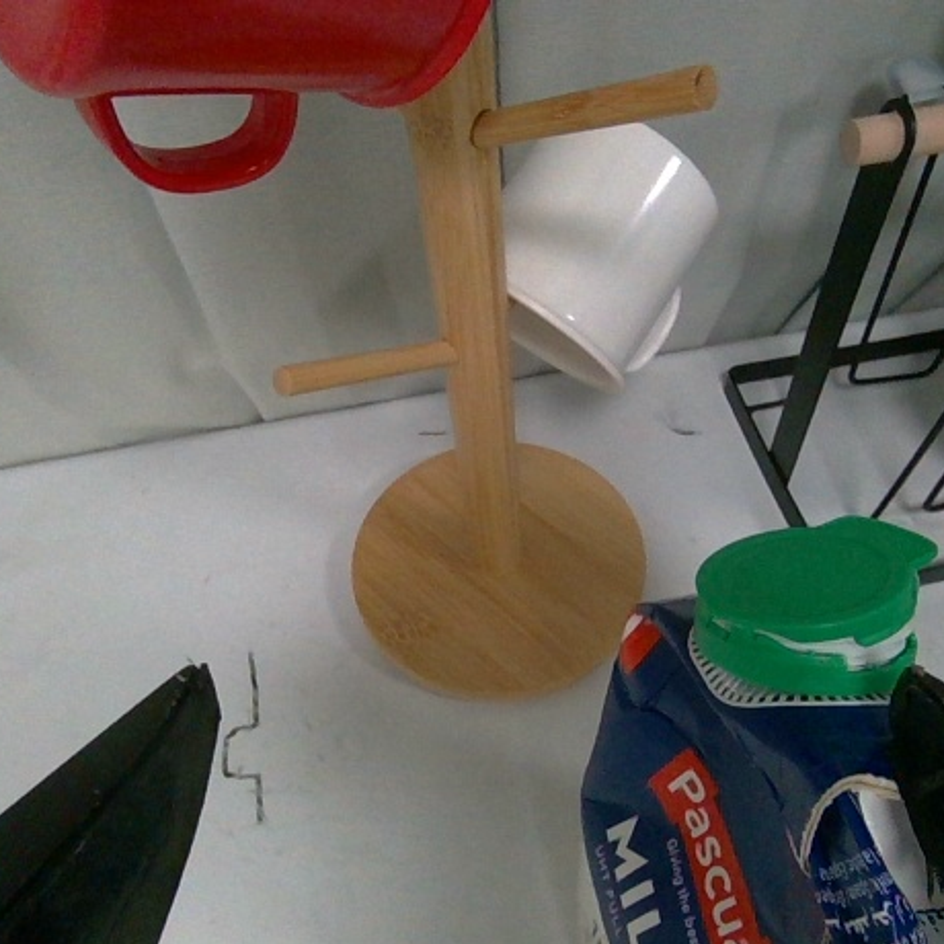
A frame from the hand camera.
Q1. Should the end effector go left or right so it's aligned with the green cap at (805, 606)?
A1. right

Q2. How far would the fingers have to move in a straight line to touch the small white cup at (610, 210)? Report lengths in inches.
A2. 7.3 inches

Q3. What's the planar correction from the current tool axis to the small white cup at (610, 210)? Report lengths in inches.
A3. 1.4 inches right, 0.9 inches up

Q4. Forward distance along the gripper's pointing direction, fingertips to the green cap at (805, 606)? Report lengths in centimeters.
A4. 2.0 centimeters

